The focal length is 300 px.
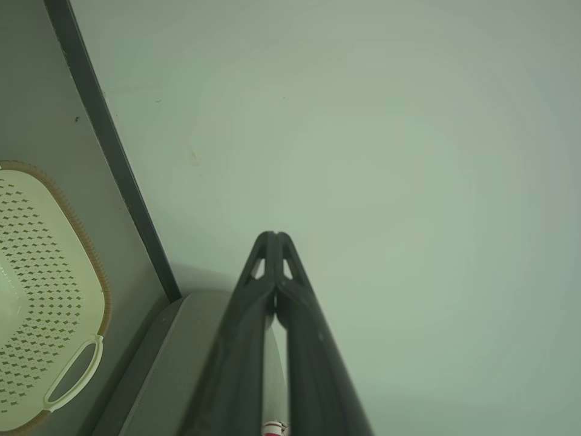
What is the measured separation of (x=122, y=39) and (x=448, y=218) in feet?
2.39

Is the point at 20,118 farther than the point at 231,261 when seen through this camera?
No

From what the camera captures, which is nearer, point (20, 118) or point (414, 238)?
point (20, 118)

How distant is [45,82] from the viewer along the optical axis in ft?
1.72

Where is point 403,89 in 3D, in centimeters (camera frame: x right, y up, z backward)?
(20.5, 23.2, -55.2)

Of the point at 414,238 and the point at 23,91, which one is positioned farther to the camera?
the point at 414,238

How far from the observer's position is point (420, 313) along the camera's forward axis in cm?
73.5

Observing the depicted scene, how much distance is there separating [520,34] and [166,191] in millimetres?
720

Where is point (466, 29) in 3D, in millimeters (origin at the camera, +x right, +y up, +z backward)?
(285, 305, -492)

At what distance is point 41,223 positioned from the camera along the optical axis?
367 millimetres

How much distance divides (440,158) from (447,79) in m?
0.14

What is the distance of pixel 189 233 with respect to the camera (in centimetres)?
72.7

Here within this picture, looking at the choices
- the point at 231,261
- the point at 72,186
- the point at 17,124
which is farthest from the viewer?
the point at 231,261

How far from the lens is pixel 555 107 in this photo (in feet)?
1.67

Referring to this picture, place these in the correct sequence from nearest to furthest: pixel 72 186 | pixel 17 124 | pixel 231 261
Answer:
pixel 17 124 < pixel 72 186 < pixel 231 261

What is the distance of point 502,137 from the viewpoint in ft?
1.79

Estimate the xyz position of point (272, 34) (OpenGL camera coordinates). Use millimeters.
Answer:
(-32, 327, -529)

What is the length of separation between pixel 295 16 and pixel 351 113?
0.20 metres

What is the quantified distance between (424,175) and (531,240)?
261mm

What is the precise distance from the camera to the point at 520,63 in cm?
50.0

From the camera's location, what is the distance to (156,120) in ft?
1.97

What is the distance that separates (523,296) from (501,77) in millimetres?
485

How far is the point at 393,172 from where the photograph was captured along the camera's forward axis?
62.1cm
